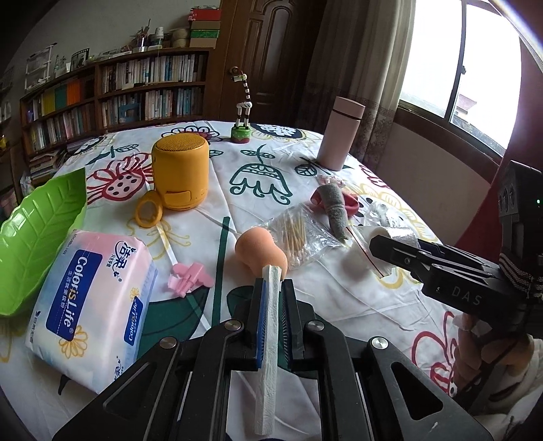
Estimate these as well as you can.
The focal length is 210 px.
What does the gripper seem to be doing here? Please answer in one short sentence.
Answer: It seems to be handling small items spread out on a covered table.
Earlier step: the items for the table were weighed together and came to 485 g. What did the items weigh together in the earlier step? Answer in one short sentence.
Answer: Together they weighed 485 g.
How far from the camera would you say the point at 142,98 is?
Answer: 101.0 cm
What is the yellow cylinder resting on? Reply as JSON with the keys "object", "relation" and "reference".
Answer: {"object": "yellow cylinder", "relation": "on", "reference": "patterned tablecloth"}
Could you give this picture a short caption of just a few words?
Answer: Gripper over a cluttered, patterned tabletop
